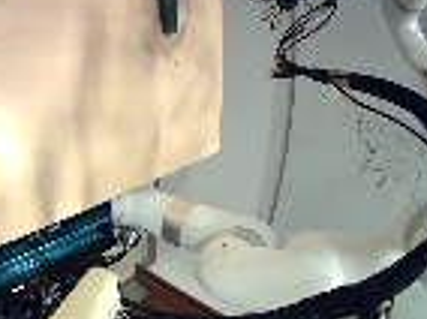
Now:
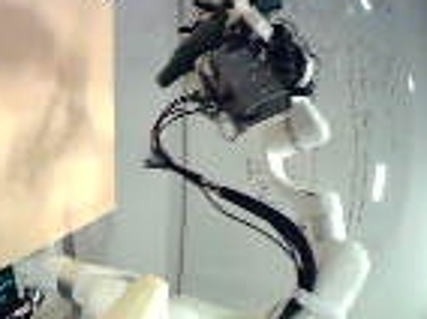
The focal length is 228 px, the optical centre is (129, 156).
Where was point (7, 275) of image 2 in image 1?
[103, 211]
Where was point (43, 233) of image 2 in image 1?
[148, 166]
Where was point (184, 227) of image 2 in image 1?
[280, 182]
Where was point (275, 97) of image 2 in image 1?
moved
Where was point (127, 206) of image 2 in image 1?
[220, 153]
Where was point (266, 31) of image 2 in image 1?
moved
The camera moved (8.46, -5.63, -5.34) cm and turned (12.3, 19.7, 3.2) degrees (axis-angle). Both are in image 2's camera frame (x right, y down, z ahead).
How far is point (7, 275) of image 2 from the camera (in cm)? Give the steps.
Match in image 1: (103, 211)
Lens distortion: too large to triangulate
Depth: about 45.2 cm
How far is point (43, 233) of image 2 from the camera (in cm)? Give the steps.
Match in image 1: (148, 166)
Lens distortion: too large to triangulate
Depth: about 51.1 cm
